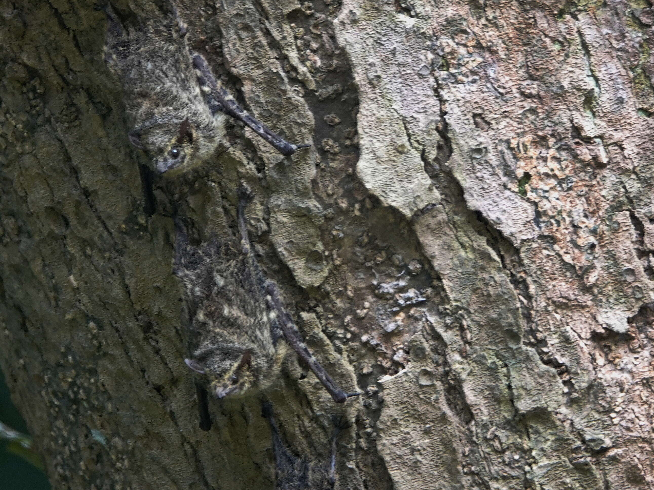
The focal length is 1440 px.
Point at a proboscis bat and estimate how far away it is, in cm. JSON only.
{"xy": [236, 316], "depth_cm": 36.0}
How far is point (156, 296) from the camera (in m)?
0.393
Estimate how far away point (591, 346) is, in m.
0.360
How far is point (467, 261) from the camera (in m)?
0.363
